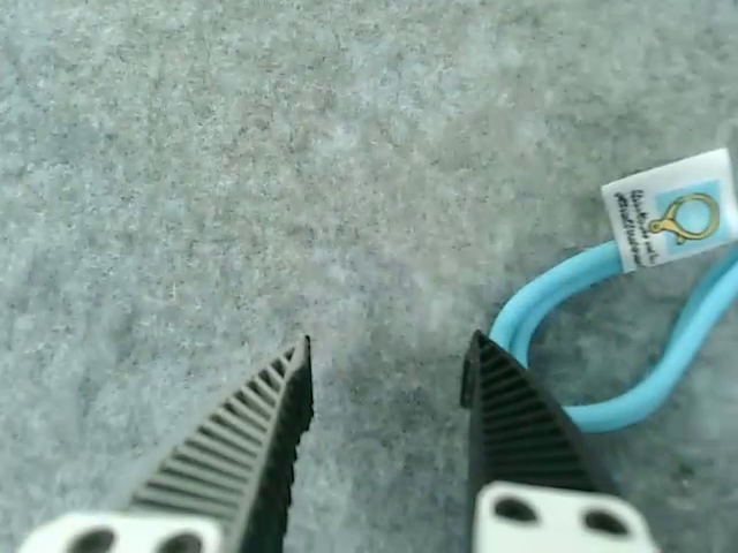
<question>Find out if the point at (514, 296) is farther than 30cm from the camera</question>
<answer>No.</answer>
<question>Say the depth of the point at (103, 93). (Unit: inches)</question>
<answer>Close to 6.5in.</answer>
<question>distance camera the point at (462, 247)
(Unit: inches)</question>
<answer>Roughly 5.7in.</answer>
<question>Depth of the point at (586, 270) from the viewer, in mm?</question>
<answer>Roughly 134mm.</answer>
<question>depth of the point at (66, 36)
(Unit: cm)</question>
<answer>17.2cm from the camera.</answer>
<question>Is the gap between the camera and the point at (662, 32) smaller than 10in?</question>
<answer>Yes.</answer>
